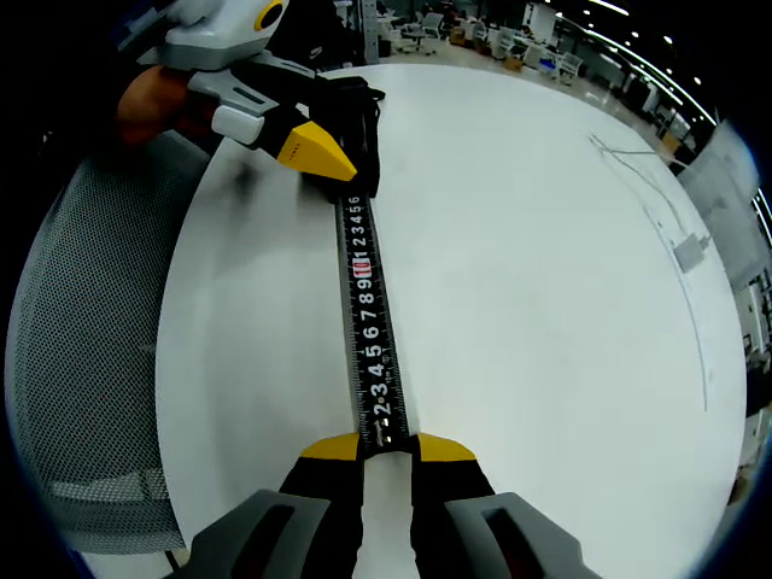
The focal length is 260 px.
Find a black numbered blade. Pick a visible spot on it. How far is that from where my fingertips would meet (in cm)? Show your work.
Where the fingertips would meet: at (395, 423), depth ≈ 12.5 cm
Black numbered blade: at (374, 367), depth ≈ 11.8 cm
Forward = object depth - fingertip depth = 11.8 - 12.5 = -0.7 cm
Right of the fingertips ≈ -1.0 cm
Down from the fingertips ≈ -3.4 cm
Distance = √(forward² + right² + down²) = √((-0.7)² + (-1.0)² + (-3.4)²) = 3.6 cm
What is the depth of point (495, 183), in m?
0.186
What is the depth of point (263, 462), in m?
0.117
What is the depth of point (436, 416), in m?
0.127
